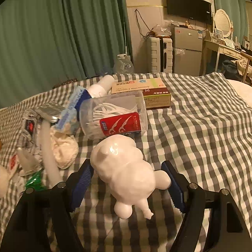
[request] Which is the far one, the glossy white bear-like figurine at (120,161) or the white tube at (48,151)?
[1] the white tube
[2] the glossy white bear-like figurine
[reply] 1
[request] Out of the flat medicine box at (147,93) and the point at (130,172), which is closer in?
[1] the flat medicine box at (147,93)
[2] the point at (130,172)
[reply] 2
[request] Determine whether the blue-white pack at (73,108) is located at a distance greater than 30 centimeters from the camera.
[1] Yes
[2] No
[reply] 2
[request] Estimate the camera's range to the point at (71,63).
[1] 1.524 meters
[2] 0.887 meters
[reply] 1
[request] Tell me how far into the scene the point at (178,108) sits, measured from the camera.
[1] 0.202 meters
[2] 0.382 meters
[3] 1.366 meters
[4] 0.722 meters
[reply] 1
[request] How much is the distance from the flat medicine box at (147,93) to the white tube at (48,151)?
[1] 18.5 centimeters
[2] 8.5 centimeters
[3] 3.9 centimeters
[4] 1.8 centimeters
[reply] 1
